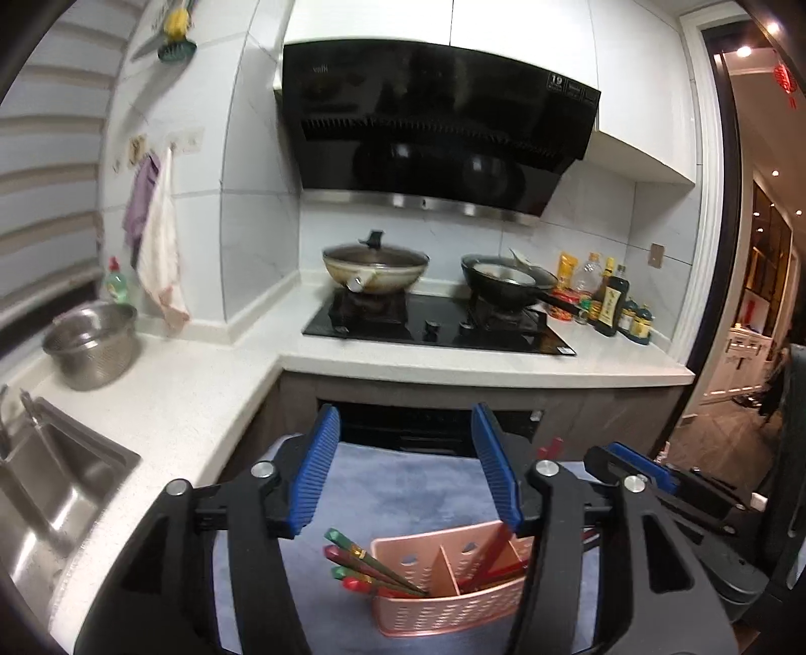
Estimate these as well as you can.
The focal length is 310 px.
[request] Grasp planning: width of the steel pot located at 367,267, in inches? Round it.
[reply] I'd estimate 7 inches.
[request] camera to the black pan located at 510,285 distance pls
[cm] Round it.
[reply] About 84 centimetres.
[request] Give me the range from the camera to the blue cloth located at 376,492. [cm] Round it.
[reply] Its depth is about 41 centimetres.
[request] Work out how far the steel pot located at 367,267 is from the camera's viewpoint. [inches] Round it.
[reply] Roughly 31 inches from the viewpoint.
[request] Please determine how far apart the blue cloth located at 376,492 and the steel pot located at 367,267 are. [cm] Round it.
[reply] That's roughly 56 centimetres.
